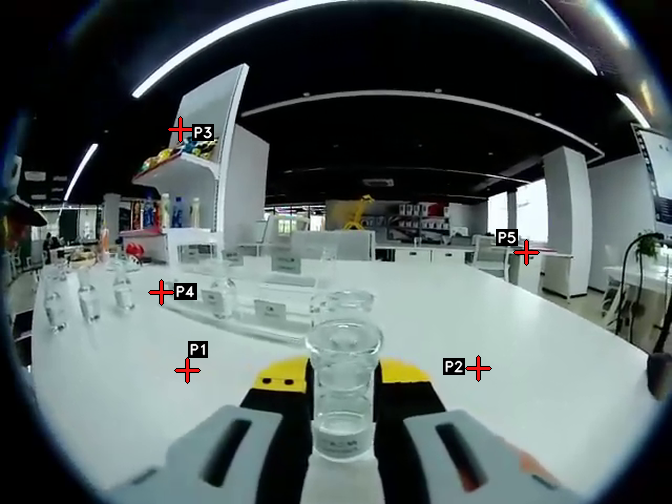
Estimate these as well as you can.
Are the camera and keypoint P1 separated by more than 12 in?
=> no
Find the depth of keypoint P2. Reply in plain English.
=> The camera sees keypoint P2 at a depth of 7.5 in.
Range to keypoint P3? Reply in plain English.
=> Keypoint P3 sits 44.9 in from the camera.
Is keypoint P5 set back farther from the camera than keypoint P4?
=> yes
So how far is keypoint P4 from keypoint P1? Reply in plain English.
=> Keypoint P4 and keypoint P1 sit about 14.7 in from each other.
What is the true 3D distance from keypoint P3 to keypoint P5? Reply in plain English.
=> Taking depth into account, keypoint P3 and keypoint P5 are 146.7 in apart.
